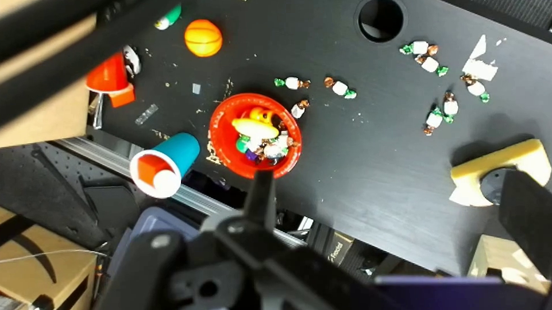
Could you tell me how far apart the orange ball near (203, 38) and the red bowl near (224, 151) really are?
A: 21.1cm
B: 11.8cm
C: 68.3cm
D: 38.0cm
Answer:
A
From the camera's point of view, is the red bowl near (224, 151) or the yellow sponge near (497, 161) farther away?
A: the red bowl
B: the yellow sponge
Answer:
A
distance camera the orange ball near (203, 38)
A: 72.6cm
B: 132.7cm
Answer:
A
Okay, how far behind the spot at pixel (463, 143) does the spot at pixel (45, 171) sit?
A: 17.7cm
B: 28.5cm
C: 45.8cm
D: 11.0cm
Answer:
A
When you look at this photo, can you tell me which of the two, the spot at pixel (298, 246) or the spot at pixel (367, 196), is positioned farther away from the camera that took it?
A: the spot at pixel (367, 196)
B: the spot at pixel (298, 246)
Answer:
A
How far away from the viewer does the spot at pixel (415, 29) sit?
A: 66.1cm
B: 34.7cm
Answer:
A
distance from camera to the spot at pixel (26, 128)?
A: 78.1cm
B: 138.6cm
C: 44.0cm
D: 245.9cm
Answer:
A
